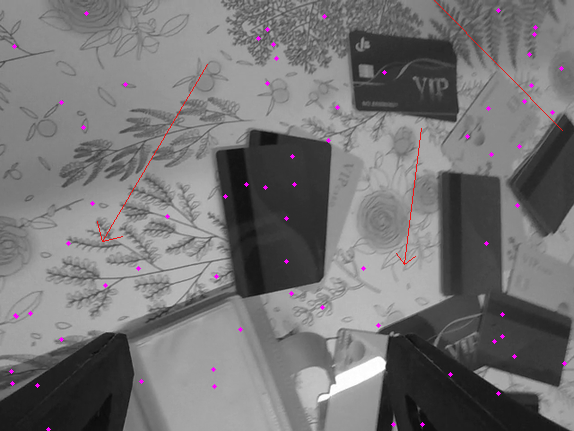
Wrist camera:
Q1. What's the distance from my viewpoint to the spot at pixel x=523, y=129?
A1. About 31.2 centimeters

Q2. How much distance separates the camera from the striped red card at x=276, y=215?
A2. About 23.1 centimeters

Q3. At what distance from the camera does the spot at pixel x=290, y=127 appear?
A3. About 24.1 centimeters

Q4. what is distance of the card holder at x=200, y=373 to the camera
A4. About 20.1 centimeters

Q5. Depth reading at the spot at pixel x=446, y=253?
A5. About 27.7 centimeters

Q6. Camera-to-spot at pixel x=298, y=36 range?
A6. About 24.7 centimeters

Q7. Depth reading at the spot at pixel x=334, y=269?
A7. About 24.6 centimeters

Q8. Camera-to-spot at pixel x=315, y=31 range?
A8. About 25.2 centimeters

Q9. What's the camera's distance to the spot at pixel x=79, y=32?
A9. About 19.9 centimeters

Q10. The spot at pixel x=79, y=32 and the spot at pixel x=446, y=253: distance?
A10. About 26.5 centimeters

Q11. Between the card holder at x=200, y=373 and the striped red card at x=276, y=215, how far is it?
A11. About 9.6 centimeters

